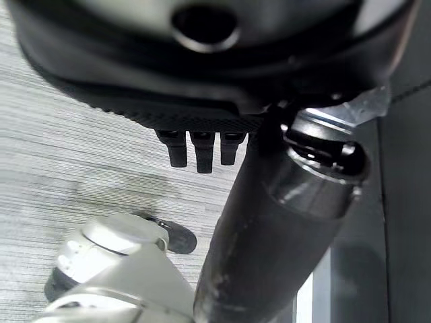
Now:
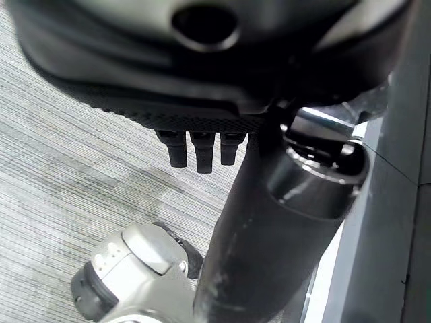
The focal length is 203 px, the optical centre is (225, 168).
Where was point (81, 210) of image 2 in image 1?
[51, 221]
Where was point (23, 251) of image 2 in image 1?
[7, 275]
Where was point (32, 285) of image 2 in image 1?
[28, 303]
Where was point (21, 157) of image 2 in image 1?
out of view
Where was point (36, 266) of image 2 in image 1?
[25, 285]
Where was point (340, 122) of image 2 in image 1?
on the gripper
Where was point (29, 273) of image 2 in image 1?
[20, 294]
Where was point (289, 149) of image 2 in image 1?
on the gripper
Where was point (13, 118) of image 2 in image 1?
out of view
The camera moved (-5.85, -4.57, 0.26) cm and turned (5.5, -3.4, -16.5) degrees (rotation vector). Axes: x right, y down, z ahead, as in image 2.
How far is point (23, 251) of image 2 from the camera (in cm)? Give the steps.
In image 1: (7, 275)
Lens distortion: too large to triangulate
Depth by eye ≈ 42.8 cm
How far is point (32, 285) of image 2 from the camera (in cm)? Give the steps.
In image 1: (28, 303)
Lens distortion: too large to triangulate
Depth by eye ≈ 42.2 cm
